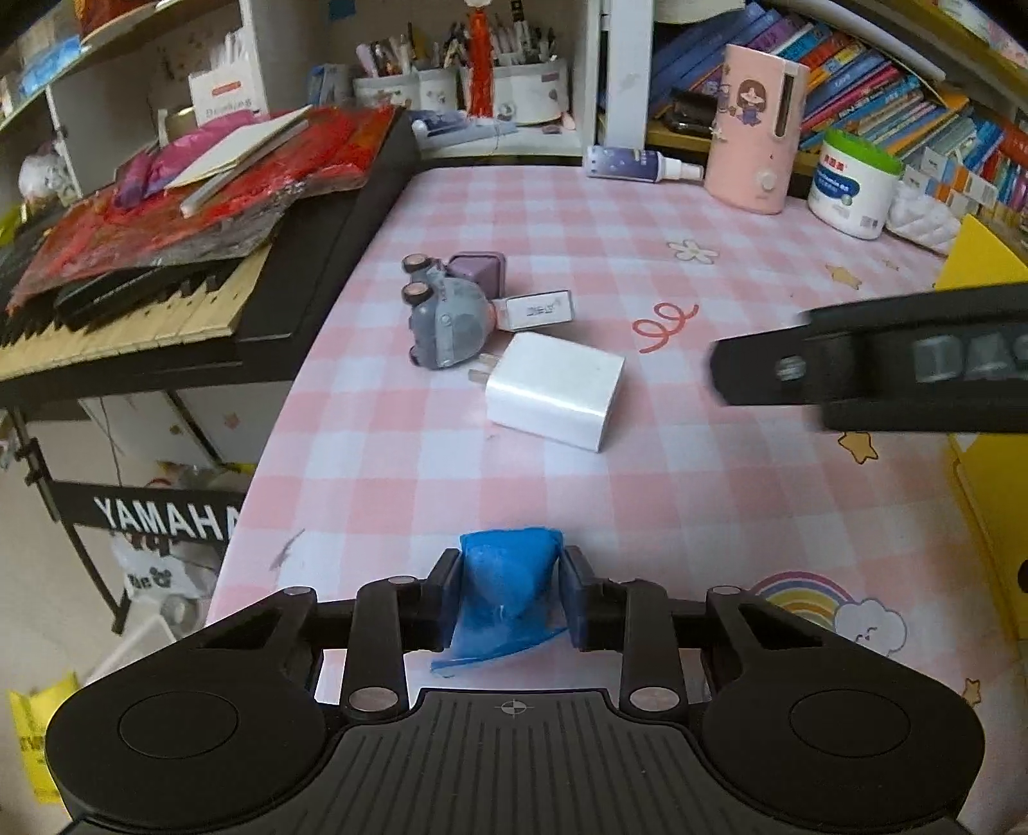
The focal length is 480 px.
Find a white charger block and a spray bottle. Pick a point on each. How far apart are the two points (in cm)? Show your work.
White charger block: pixel (555, 391), depth ~ 19.2 cm
Spray bottle: pixel (636, 163), depth ~ 39.5 cm
Gap across the image ~ 26.6 cm
Depth gap = 39.5 - 19.2 = 20.3 cm
Distance = sqrt(gap across the image**2 + depth gap**2) = sqrt(26.6**2 + 20.3**2) = 33.5 cm
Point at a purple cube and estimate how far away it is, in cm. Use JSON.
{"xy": [476, 268], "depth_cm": 23.8}
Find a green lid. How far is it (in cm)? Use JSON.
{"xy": [865, 152], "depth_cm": 30.9}
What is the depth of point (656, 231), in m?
0.339
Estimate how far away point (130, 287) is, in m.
0.258
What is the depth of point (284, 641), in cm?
7.2
